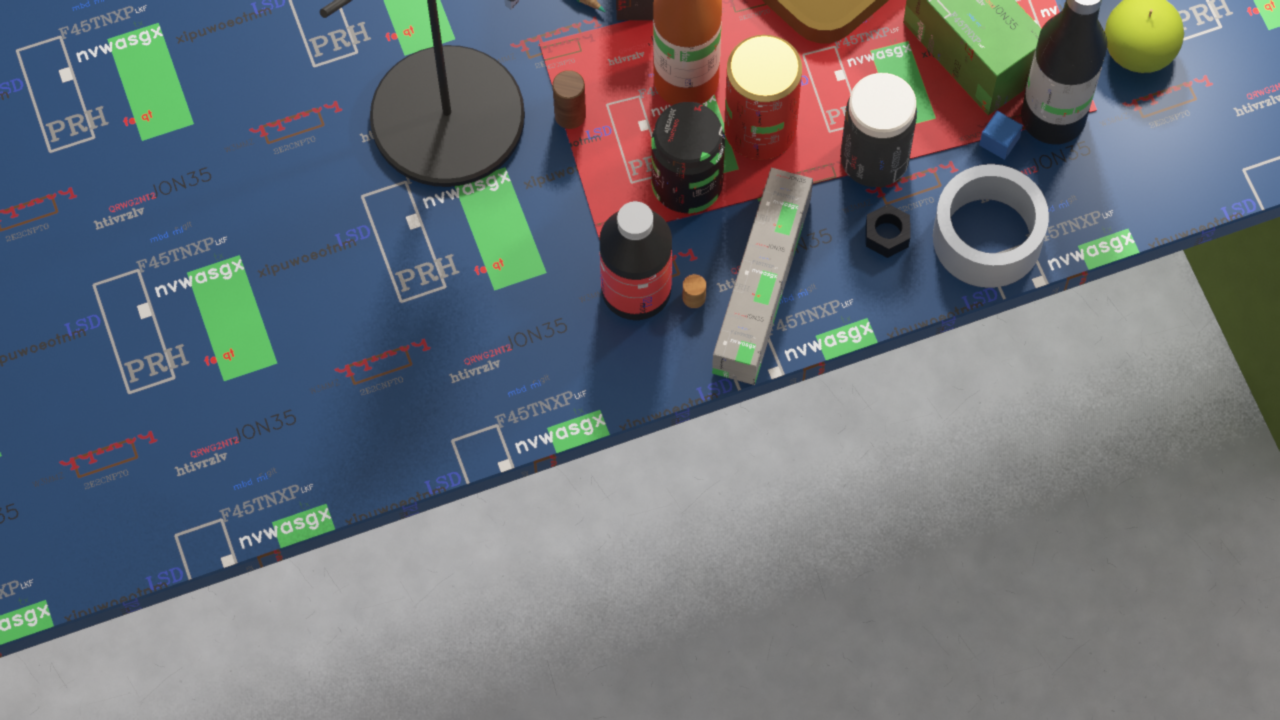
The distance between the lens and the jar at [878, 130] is 265 cm.
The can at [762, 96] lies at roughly 266 cm from the camera.
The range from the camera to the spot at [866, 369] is 363 cm.
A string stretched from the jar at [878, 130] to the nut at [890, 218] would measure 11 cm.
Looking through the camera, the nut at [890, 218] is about 273 cm away.
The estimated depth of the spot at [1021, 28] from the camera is 273 cm.
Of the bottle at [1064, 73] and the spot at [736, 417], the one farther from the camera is the spot at [736, 417].
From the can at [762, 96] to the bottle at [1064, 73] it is 26 cm.
